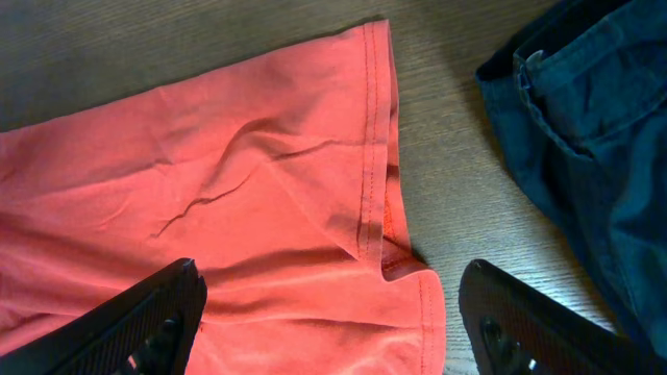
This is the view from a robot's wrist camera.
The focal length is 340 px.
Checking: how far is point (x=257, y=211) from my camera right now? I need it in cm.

22.9 centimetres.

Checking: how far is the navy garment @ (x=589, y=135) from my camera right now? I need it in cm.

12.3 centimetres.

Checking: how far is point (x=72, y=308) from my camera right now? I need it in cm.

26.3 centimetres.

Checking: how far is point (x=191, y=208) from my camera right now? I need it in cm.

23.7 centimetres.

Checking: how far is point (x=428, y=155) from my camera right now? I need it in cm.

20.8 centimetres.

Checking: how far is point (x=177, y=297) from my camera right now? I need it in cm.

8.3 centimetres.

